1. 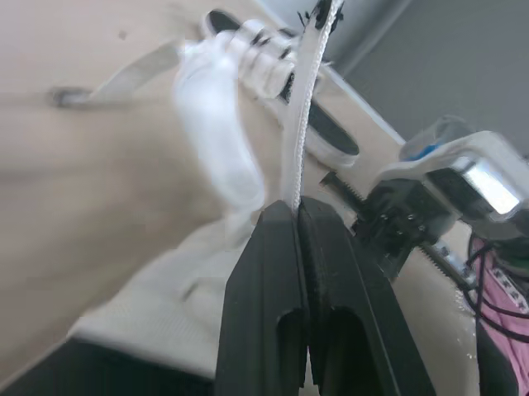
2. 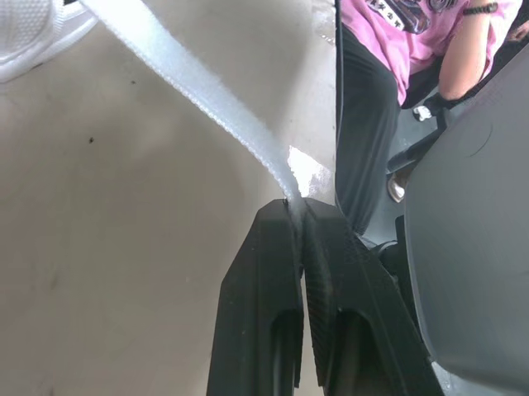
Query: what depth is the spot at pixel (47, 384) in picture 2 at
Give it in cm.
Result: 7.3 centimetres.
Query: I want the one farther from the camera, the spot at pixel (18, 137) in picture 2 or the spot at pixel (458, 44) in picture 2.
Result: The spot at pixel (458, 44) in picture 2.
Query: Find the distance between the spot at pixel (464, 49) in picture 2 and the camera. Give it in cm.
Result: 79.6 centimetres.
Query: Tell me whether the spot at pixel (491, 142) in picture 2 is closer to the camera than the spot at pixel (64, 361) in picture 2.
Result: No.
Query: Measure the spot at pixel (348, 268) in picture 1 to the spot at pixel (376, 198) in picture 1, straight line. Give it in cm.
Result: 18.9 centimetres.
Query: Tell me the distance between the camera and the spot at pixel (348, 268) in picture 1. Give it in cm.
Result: 6.4 centimetres.
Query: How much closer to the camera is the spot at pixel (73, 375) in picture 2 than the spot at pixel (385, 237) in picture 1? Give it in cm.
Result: 13.9 centimetres.
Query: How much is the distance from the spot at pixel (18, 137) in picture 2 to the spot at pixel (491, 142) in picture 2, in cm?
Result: 19.8 centimetres.
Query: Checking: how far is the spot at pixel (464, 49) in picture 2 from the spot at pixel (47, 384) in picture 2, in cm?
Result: 98.6 centimetres.
